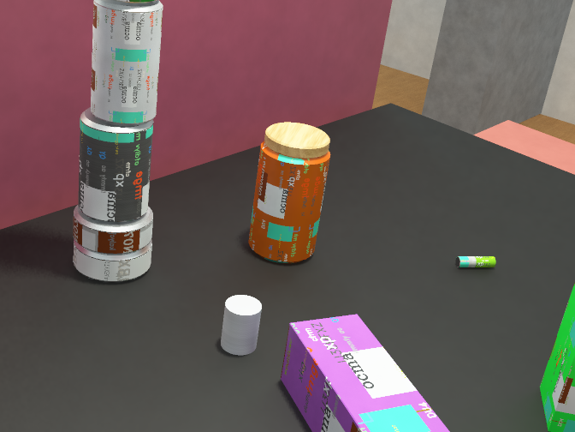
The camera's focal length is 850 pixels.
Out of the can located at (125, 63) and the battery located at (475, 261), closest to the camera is the can.
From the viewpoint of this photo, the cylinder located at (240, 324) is 83.1 cm away.
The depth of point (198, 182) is 118.6 cm.
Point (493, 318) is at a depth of 97.1 cm.
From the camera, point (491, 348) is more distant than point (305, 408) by 14.6 cm.
